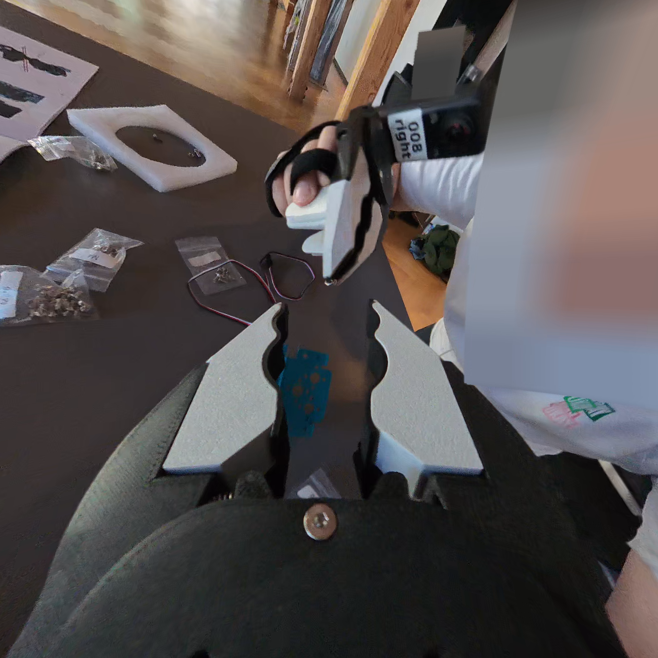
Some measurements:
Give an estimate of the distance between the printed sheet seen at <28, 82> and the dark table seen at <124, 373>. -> 35.6 cm
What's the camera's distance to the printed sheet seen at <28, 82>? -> 28.8 cm
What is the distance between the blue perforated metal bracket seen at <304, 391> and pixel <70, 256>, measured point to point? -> 19.9 cm
